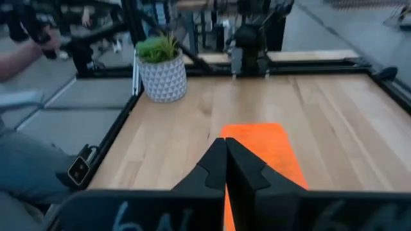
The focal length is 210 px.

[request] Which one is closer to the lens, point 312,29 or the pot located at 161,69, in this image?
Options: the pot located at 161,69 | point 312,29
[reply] the pot located at 161,69
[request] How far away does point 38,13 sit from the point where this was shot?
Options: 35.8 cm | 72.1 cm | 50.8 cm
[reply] 72.1 cm
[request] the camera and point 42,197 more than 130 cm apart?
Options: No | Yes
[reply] No
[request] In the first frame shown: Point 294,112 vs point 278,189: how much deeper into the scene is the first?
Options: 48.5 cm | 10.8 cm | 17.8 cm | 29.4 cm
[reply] 48.5 cm
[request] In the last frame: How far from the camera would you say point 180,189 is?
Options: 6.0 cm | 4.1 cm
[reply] 6.0 cm
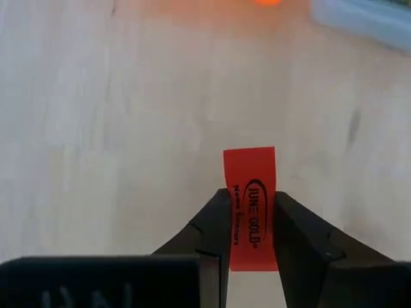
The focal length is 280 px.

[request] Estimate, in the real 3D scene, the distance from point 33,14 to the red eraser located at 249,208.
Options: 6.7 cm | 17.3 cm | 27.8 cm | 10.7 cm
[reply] 17.3 cm
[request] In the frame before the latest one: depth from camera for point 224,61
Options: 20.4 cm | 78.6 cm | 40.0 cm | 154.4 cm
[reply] 78.6 cm
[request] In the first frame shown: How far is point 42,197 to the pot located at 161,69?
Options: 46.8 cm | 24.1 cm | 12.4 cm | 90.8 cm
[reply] 46.8 cm
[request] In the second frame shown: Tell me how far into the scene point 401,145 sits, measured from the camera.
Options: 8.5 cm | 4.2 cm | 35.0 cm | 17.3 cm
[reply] 17.3 cm
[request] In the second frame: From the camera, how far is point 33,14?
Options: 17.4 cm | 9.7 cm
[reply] 17.4 cm
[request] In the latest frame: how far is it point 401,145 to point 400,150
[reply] 0.3 cm
